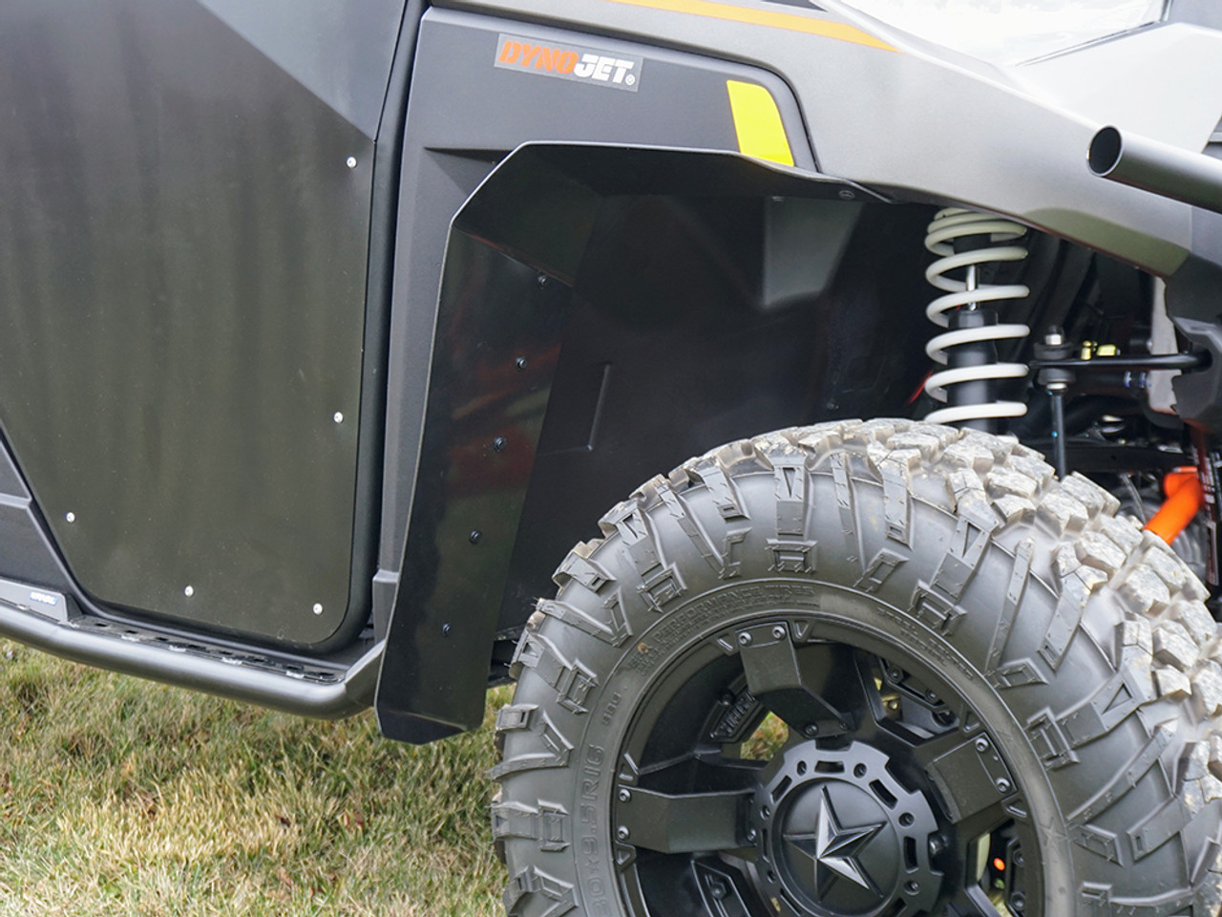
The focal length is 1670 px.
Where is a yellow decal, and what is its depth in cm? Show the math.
Position in the image: (758, 122)
Opposite edges: (736, 79), (781, 164)
Size in the image = √((781 − 736)² + (164 − 79)²) = 96 px
Actual size ≈ 9.2 cm
Depth = focal length × actual size ÷ size in the image = 1670 × 9.2 ÷ 96 = 160.0 cm
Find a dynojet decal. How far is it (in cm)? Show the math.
Position in the image: (570, 62)
Opposite edges: (496, 49), (640, 74)
Size in the image = √((640 − 496)² + (74 − 49)²) = 146 px
Actual size ≈ 14.5 cm
Depth = focal length × actual size ÷ size in the image = 1670 × 14.5 ÷ 146 = 165.9 cm
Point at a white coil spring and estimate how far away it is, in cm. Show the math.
Position in the image: (972, 297)
Opposite edges: (972, 212), (972, 419)
Size in the image = 419 − 212 = 207 px
Actual size ≈ 20.8 cm
Depth = focal length × actual size ÷ size in the image = 1670 × 20.8 ÷ 207 = 167.8 cm
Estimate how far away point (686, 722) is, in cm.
173.1
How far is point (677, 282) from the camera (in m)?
1.80
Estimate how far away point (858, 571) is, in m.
1.56
